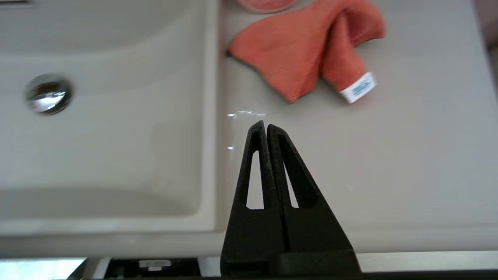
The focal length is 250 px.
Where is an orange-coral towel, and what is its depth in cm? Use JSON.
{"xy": [307, 51], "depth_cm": 27.1}
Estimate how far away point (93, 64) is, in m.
0.43
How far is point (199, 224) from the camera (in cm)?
26.1
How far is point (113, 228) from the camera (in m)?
0.26
